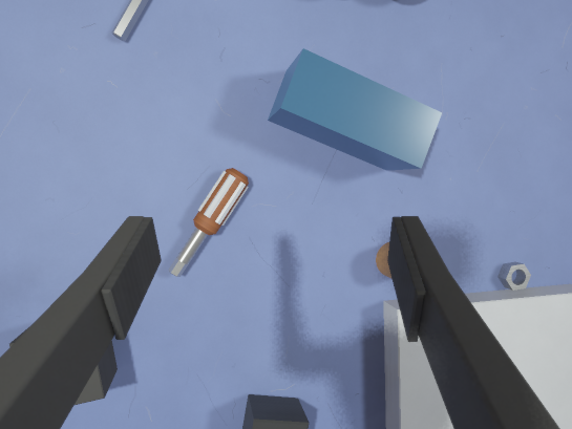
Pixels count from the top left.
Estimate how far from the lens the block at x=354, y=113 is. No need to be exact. 0.27 m
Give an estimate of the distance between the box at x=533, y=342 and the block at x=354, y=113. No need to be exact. 0.22 m
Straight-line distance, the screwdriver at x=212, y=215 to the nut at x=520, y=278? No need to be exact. 0.24 m
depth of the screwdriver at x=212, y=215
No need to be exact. 0.29 m
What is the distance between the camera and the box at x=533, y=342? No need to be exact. 0.33 m
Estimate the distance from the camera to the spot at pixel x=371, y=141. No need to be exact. 0.27 m
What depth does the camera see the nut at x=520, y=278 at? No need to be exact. 0.35 m
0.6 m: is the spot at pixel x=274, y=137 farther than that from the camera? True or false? false
